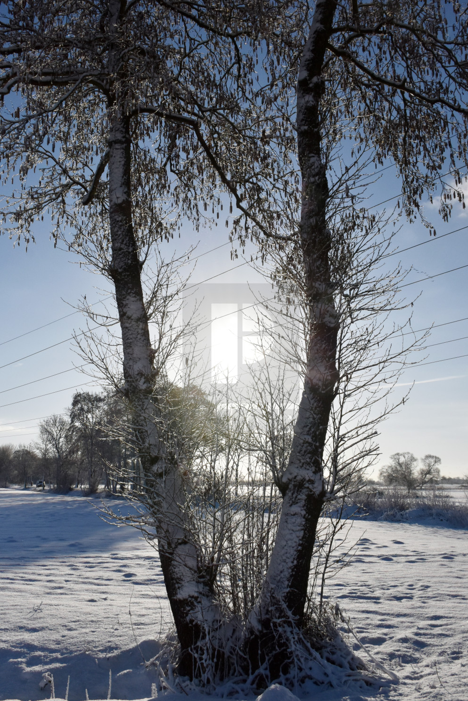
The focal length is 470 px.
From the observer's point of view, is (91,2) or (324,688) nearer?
(324,688)

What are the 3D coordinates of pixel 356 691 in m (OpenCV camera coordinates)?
(0.75, 2.08, 2.91)

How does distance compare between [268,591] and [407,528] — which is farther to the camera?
[407,528]

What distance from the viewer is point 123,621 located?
4.53 m

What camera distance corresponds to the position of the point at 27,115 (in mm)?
3974

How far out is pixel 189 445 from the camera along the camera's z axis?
12.4ft

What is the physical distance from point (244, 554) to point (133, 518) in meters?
0.89

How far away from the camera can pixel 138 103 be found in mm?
3944

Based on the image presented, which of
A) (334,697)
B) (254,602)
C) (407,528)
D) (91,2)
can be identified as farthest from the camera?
(407,528)

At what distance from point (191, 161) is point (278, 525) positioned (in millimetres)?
4062

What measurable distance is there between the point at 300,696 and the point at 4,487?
58666 mm

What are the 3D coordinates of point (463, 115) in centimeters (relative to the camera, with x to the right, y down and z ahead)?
(220, -226, 436)

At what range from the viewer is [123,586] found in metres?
6.12

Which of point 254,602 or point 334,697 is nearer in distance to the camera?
point 334,697

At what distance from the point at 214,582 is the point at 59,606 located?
230 centimetres

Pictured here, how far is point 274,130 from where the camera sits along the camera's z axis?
4978 mm

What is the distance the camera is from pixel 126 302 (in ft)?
12.9

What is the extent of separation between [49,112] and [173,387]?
2553 mm

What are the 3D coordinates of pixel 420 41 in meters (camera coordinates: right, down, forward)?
(1.77, -2.93, 4.29)

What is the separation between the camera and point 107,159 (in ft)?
15.2

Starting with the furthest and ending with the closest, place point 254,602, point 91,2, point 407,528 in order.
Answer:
point 407,528 > point 91,2 > point 254,602

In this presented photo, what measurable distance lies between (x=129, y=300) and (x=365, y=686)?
3.20 metres

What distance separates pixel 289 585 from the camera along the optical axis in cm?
327
